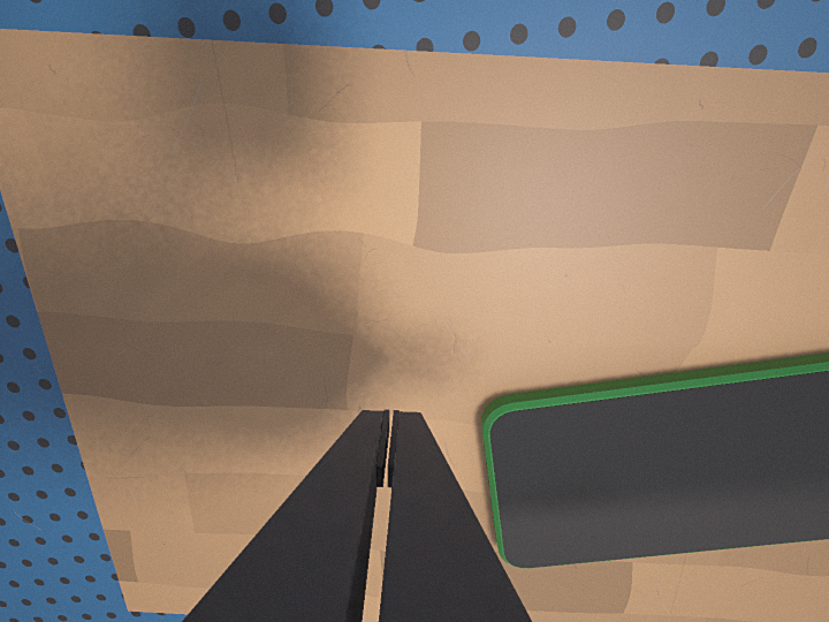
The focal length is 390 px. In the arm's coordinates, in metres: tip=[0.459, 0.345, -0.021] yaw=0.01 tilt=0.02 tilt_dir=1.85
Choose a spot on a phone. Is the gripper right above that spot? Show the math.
Phone: at (661, 463)
Spot straight below the gripper: (398, 360)
Error right in the image ≈ 0.089 m
Error up in the image ≈ -0.031 m
Image right, in the arm's axes = (cos(yaw), sin(yaw)) = (cos(0.01), sin(0.01)) = (1.000, 0.010)
Image up, in the arm's axes = (-sin(yaw), cos(yaw)) = (-0.010, 1.000)
Move = error right * image right + error up * image up = 0.089 * (1.000, 0.010) + (-0.031) * (-0.010, 1.000) = (0.089, -0.030) m
Target = tip + move = (0.459, 0.345) + (0.089, -0.030) = (0.548, 0.315) m
Length of the move = sqrt(0.089^2 + (-0.030)^2) = 0.094 m
Lined up (within 0.02 m)? 0.094 >= 0.02, so no
